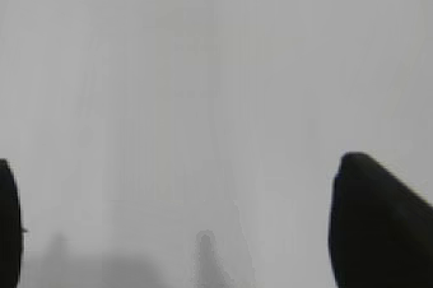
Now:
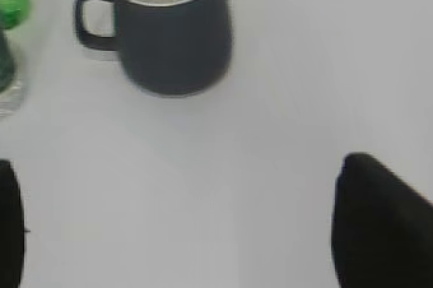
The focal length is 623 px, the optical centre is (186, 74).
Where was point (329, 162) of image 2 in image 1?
out of view
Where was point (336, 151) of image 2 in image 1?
out of view
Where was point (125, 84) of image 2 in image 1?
out of view
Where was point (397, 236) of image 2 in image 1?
on the gripper
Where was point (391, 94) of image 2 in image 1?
out of view
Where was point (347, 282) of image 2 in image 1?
on the gripper
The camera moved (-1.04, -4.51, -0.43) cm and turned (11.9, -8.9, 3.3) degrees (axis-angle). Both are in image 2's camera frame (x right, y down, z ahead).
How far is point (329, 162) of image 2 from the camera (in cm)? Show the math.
In image 1: out of view, so can't triangulate
Estimated depth ≈ 39.7 cm
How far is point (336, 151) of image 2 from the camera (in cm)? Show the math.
In image 1: out of view, so can't triangulate
Estimated depth ≈ 40.3 cm
